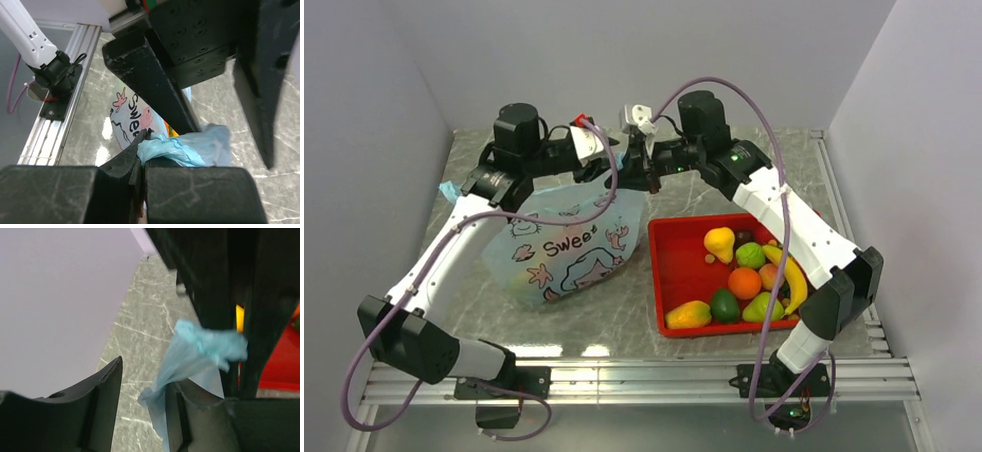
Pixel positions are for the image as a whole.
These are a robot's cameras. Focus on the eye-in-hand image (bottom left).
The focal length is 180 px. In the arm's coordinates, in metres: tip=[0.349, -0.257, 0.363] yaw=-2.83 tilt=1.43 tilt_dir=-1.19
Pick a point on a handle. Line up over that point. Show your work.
Handle: pixel (202, 345)
Spot straight below the gripper: (216, 418)
Offset right in the picture ≈ 0.056 m, after correcting for the viewing angle (in raw pixels, the point is left of the landing spot)
Offset up in the picture ≈ -0.020 m, after correcting for the viewing angle (in raw pixels, the point is above the landing spot)
Picture right, in the arm's axes = (cos(yaw), sin(yaw)) = (cos(-2.83), sin(-2.83)) = (-0.952, -0.307)
Picture up, in the arm's axes = (-sin(yaw), cos(yaw)) = (0.307, -0.952)
Move = offset right · picture right + offset up · picture up = 0.056 · (-0.952, -0.307) + (-0.020) · (0.307, -0.952) = (-0.059, 0.002) m
Goal = tip + move = (0.349, -0.257) + (-0.059, 0.002) = (0.290, -0.255) m
Distance to move = √((-0.059)² + 0.002²) = 0.059 m
Already lined up (within 0.02 m)? 0.059 ≥ 0.02, so no
